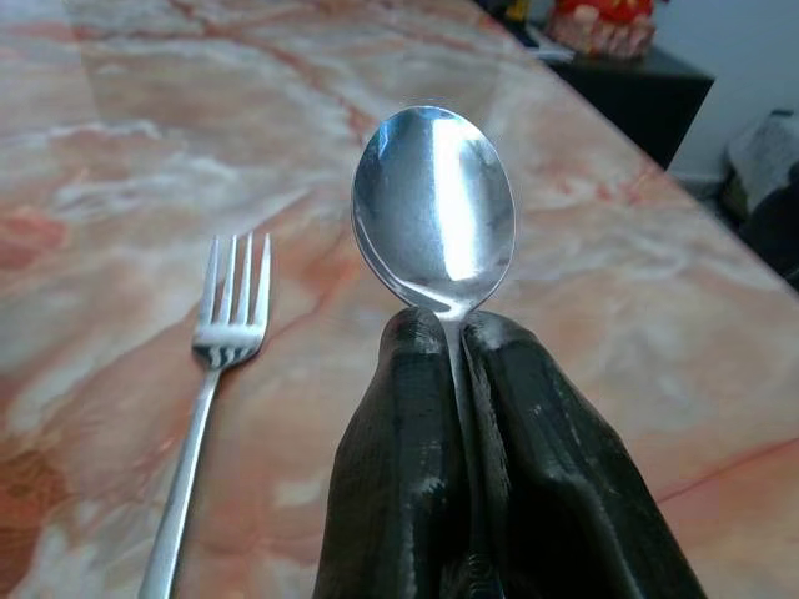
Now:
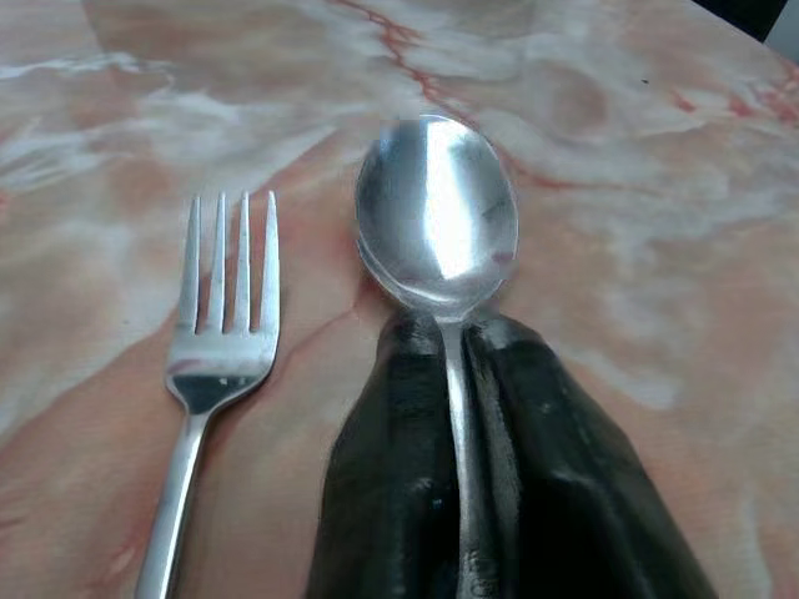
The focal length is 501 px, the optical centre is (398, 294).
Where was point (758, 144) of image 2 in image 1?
[609, 219]
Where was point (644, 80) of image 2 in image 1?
[540, 168]
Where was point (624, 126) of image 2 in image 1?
[518, 201]
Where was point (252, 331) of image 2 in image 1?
[249, 323]
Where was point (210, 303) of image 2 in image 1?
[222, 302]
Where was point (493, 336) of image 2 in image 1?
on the gripper
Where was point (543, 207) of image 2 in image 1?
hidden
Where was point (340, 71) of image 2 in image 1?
[314, 147]
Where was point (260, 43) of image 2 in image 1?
[253, 119]
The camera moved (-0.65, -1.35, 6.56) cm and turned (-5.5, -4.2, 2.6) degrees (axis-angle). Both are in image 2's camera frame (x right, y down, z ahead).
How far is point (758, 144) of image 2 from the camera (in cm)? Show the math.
Match in image 1: (609, 219)
Lens distortion: small
Corrected for the turn = (609, 219) rotated by (5.5, 4.2, -2.6) degrees = (654, 154)
Disparity in x = 654 - 758 = -104 px
Pixels from centre = 654 - 398 = 256 px
Depth = (focal length * move right - pixels from centre * move ahead) / disparity = (501 * (-0.65) - 256 * 6.56) / (-104) = (-325.65 - 1679.36) / (-104) = -2005.01 / (-104) = 19.3 cm
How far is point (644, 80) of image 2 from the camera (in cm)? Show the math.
Match in image 1: (540, 168)
Lens distortion: small
Corrected for the turn = (540, 168) rotated by (5.5, 4.2, -2.6) degrees = (578, 104)
Disparity in x = 578 - 644 = -66 px
Pixels from centre = 578 - 398 = 180 px
Depth = (focal length * move right - pixels from centre * move ahead) / disparity = (501 * (-0.65) - 180 * 6.56) / (-66) = (-325.65 - 1180.8) / (-66) = -1506.45 / (-66) = 22.8 cm
